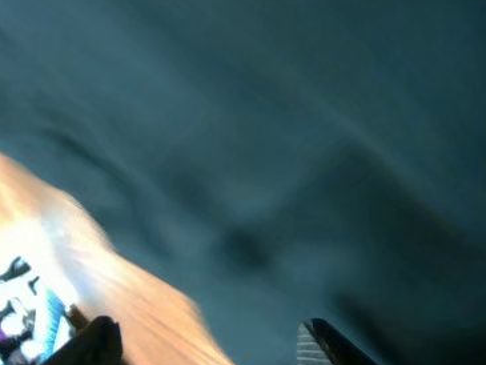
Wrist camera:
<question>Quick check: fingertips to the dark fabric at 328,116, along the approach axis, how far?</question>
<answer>Around 2.2 centimetres to go.</answer>
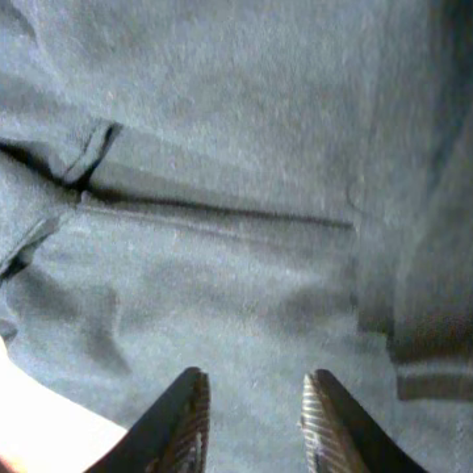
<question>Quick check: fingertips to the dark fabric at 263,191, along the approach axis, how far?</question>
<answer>Around 3.6 centimetres to go.</answer>
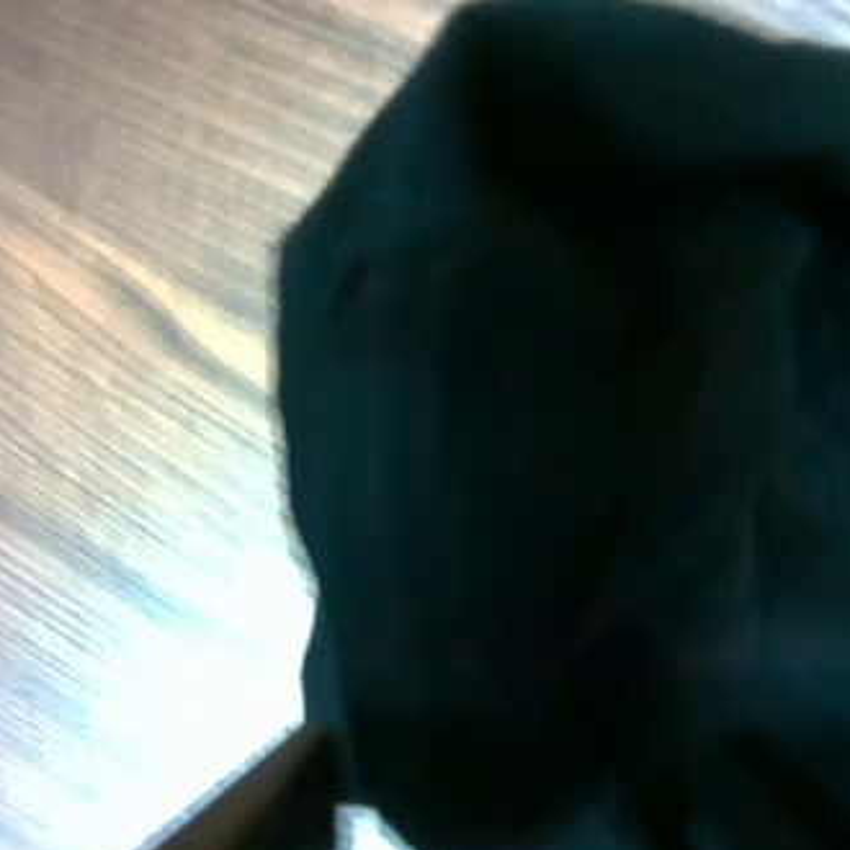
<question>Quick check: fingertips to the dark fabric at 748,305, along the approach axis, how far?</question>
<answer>Around 11.1 centimetres to go.</answer>
